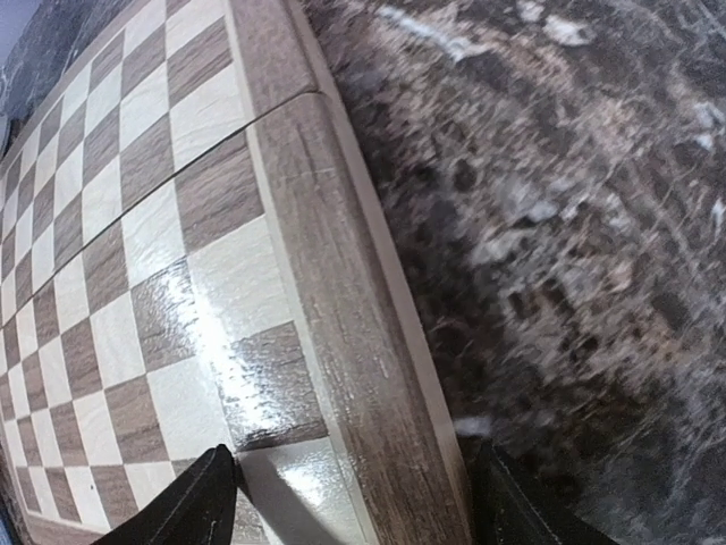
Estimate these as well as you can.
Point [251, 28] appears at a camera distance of 11.3 centimeters.
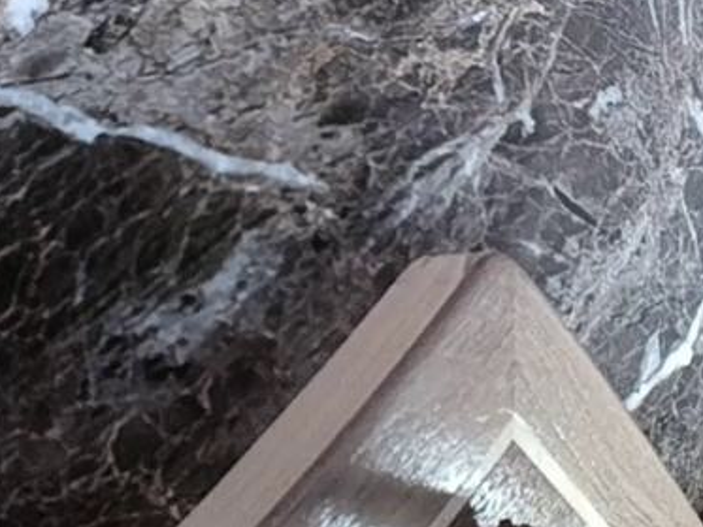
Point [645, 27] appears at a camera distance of 16.7 centimeters.
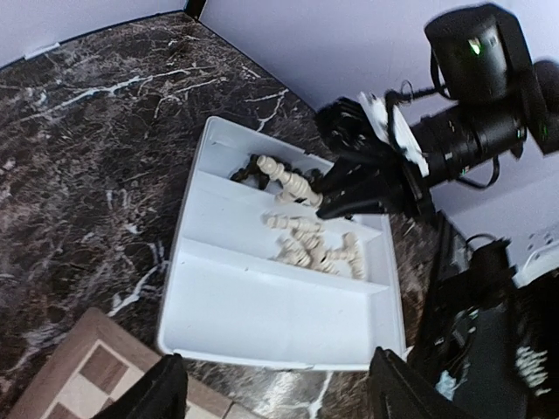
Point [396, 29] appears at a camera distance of 42.7 centimeters.
